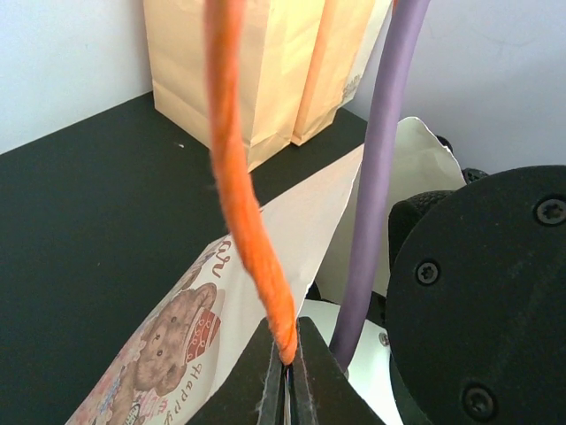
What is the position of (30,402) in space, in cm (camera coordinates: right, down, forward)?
(-22.3, 16.4, 30.2)

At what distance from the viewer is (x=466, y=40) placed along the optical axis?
21.59 inches

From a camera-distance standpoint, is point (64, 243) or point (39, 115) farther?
point (39, 115)

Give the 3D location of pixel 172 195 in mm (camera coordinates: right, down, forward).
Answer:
(-152, -27, 474)

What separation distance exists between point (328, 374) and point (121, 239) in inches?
16.18

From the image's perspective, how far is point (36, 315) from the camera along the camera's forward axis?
1.136 feet

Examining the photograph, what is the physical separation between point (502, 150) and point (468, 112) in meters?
0.089

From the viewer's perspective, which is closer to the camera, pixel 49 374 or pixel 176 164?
pixel 49 374

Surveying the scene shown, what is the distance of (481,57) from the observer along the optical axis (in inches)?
21.60

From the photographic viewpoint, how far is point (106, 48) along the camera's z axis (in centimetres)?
49.6

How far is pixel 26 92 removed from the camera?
446 mm

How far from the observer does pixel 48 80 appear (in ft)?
1.502

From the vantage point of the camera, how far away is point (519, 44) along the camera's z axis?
511mm

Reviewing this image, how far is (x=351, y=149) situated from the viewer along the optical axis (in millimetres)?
610

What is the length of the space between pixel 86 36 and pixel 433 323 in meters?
0.559

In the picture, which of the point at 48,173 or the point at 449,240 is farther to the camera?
the point at 48,173

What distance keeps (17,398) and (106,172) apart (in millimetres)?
283
